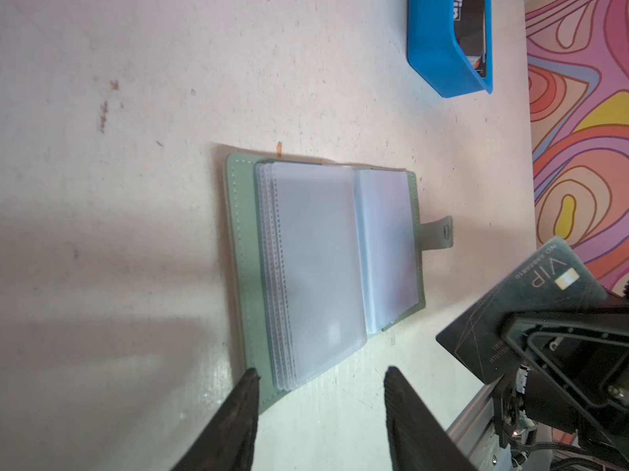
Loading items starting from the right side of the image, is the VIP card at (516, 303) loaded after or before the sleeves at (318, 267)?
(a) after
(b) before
b
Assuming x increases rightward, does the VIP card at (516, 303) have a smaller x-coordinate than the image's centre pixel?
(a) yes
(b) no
b
